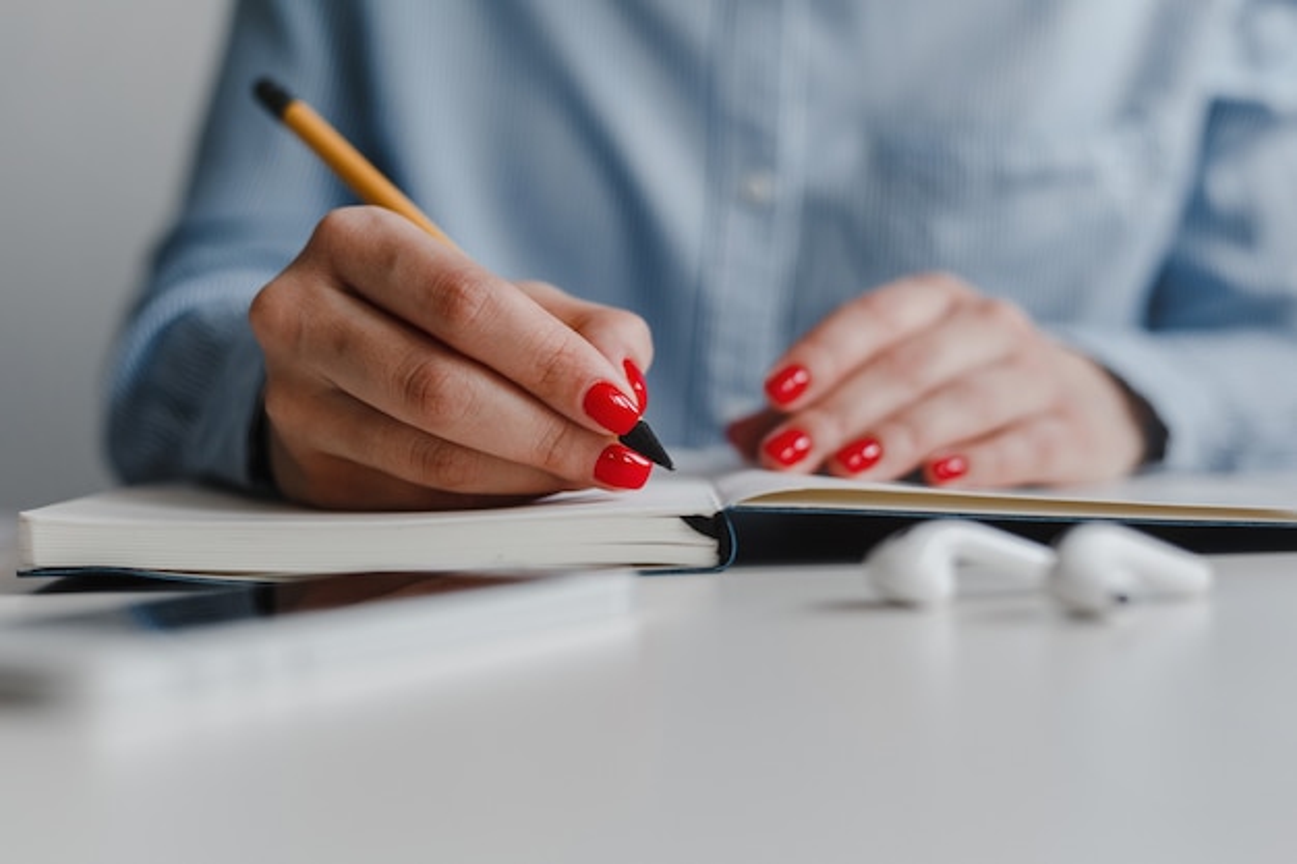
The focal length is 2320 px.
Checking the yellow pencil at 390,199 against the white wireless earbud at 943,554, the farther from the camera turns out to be the yellow pencil.
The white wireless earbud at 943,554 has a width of 15 millimeters.
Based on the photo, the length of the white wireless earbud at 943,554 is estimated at 38 millimeters.
